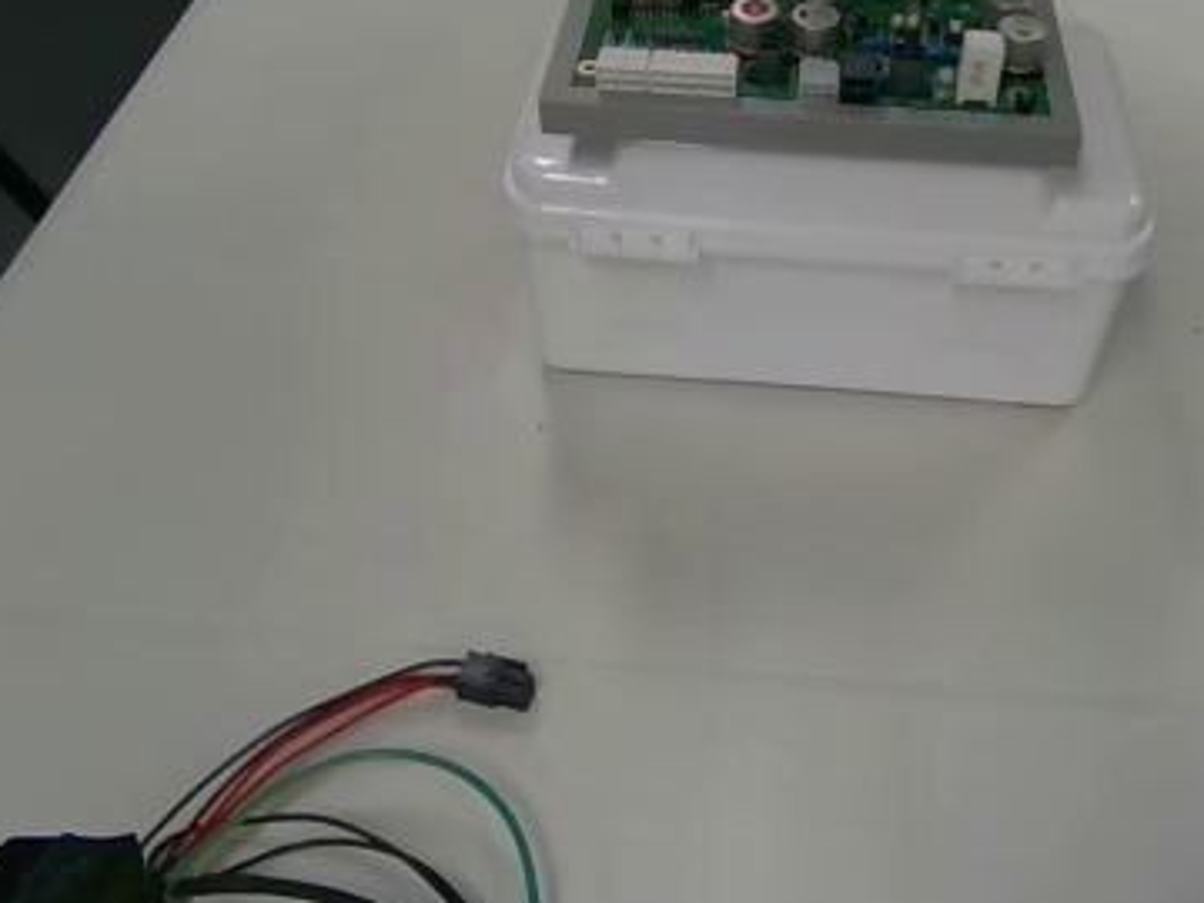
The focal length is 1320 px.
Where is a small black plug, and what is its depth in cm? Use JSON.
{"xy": [483, 680], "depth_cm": 45.1}
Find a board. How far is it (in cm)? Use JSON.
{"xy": [663, 11], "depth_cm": 52.6}
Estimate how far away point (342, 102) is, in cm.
70.8
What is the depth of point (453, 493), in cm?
52.4
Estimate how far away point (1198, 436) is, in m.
0.565
